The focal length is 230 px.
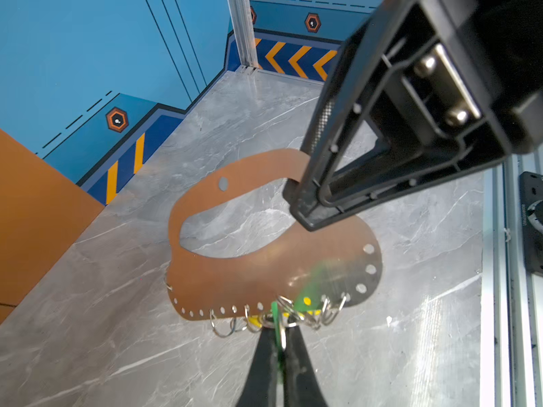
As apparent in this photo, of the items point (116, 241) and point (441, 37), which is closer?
point (441, 37)

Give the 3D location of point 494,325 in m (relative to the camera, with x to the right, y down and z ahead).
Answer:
(0.331, 0.169, 0.327)

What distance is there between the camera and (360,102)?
0.079m

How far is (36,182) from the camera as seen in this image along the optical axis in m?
0.390

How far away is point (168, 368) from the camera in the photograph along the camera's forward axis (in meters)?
0.347

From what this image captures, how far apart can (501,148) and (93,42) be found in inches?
21.84

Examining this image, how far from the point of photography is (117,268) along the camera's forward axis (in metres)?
0.433

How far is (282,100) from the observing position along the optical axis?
0.621 metres

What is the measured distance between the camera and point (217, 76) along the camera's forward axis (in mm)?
689

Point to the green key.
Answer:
(274,312)

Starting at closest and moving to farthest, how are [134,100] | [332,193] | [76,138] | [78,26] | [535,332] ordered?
[332,193], [535,332], [78,26], [76,138], [134,100]

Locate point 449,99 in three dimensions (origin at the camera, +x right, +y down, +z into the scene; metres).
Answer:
(0.061, -0.033, 0.075)

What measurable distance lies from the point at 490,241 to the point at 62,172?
0.758 metres

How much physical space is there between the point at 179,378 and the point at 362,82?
41.3cm

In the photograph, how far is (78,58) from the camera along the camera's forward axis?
1.274 ft

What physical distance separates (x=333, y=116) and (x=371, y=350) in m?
0.355

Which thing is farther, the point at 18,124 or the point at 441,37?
the point at 18,124

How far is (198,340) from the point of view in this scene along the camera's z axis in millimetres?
360
